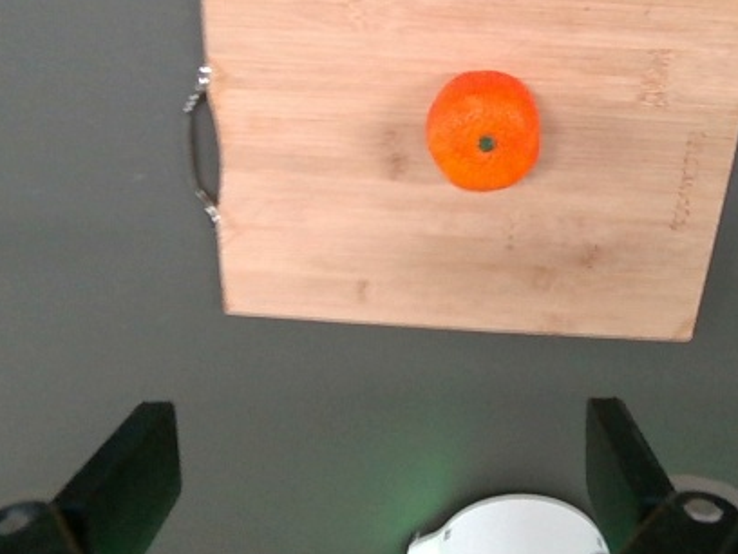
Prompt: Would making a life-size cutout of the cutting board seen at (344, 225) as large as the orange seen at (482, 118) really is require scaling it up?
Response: no

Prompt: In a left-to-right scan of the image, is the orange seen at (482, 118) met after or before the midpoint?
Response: after

